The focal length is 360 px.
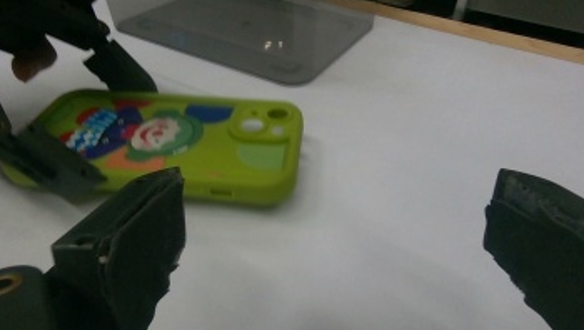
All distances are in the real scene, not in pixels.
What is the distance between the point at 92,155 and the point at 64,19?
74 millimetres

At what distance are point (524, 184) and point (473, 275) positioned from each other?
10.5cm

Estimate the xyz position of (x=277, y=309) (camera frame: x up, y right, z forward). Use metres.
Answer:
(-0.062, -0.006, 0.154)

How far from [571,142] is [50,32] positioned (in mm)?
327

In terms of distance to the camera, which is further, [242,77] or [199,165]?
[242,77]

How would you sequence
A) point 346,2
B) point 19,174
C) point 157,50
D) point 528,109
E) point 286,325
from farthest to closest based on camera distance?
point 157,50 → point 346,2 → point 528,109 → point 19,174 → point 286,325

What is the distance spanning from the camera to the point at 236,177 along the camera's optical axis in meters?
0.177

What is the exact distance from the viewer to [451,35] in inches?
14.57

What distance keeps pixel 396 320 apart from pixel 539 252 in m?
0.091

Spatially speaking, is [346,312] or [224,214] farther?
[224,214]

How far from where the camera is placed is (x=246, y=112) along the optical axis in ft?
0.704

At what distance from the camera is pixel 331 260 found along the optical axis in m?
0.172

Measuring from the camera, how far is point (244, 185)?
174 millimetres

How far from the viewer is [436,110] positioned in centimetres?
26.7

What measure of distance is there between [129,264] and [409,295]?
130mm

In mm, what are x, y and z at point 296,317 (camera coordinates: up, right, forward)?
(-64, 2, 152)

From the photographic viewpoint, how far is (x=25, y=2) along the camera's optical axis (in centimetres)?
17.8

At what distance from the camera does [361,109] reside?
0.268 meters

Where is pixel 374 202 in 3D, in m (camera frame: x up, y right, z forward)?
(-0.021, 0.046, 0.200)

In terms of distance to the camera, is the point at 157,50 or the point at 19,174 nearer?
the point at 19,174

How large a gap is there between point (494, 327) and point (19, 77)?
0.897ft

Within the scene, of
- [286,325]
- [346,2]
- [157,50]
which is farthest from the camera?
[157,50]

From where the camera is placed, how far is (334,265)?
17.0 centimetres
